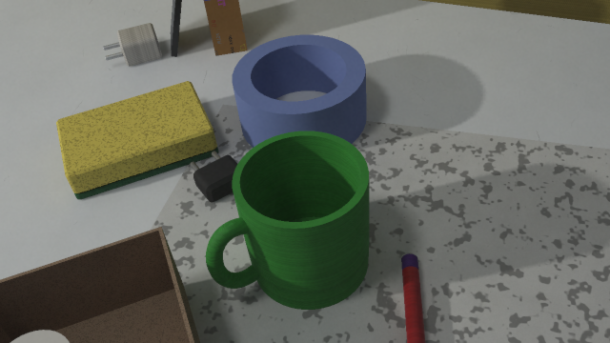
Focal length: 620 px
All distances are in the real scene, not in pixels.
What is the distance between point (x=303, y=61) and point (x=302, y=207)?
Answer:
about 15.4 cm
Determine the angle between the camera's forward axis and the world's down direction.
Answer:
about 46°
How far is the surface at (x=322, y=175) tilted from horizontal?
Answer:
about 89°
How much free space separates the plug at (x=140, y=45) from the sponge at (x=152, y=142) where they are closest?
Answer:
about 8.5 cm
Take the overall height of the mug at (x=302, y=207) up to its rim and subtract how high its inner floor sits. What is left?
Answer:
about 7.5 cm
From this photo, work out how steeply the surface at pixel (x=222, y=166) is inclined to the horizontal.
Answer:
about 0°
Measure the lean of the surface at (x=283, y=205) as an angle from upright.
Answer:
about 2°
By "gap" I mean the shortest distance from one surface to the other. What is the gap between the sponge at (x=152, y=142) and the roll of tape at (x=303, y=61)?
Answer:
about 2.4 cm
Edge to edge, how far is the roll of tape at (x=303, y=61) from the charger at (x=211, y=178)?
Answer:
about 2.6 cm
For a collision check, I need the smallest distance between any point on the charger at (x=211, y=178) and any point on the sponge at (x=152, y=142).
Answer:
about 0.5 cm
